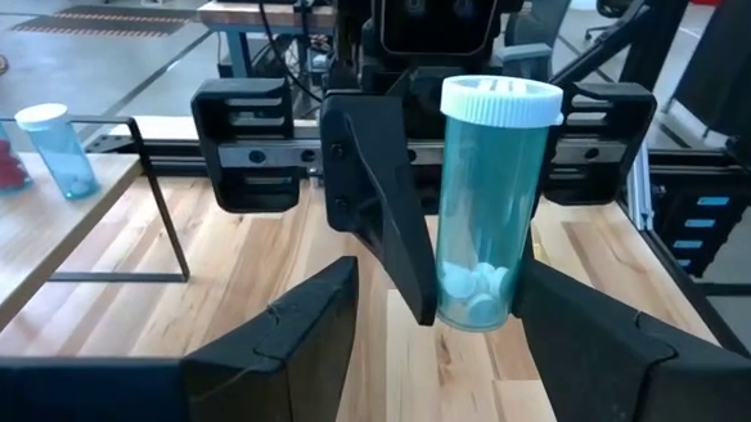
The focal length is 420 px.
Query: Is the translucent blue-green medicine bottle at pixel column 500, row 110 at a distance of less than 2.5 cm from the tips of the gripper fingers?
[A] No
[B] Yes
Result: A
